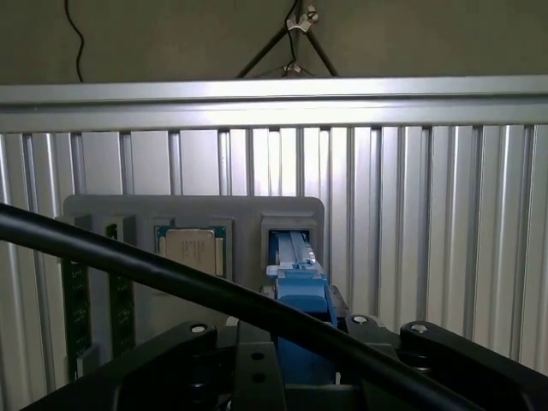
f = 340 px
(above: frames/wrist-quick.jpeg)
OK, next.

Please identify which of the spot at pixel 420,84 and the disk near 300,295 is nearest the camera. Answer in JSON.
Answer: {"answer": "disk near 300,295"}
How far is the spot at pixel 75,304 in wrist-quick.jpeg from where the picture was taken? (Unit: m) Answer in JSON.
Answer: {"answer_m": 0.260}
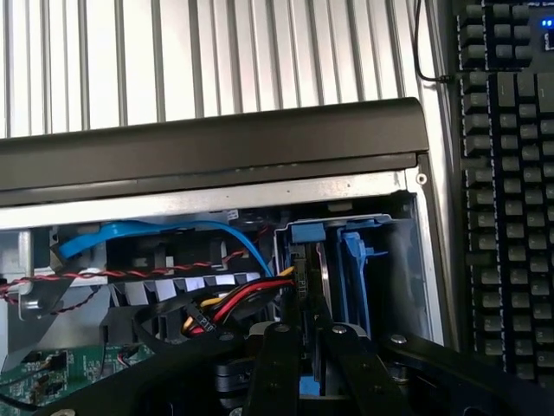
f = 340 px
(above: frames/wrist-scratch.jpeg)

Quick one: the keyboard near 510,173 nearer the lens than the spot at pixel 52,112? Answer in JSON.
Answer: {"answer": true}
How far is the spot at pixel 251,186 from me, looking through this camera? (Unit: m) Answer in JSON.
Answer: {"answer_m": 0.159}
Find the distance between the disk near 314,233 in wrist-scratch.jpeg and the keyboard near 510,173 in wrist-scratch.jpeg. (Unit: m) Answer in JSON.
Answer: {"answer_m": 0.227}
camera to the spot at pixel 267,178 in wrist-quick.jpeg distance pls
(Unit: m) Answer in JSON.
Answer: {"answer_m": 0.269}
